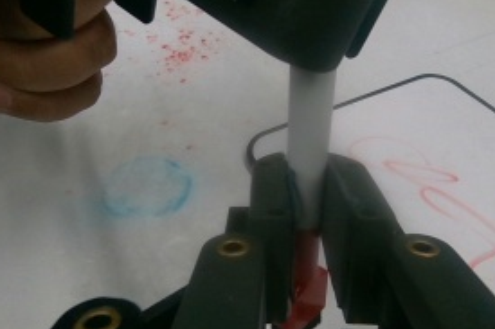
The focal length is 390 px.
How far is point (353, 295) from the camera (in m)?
0.079
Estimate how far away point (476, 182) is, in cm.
21.1
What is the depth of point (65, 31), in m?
0.102
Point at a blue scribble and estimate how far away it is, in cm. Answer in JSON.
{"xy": [148, 189], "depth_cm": 21.2}
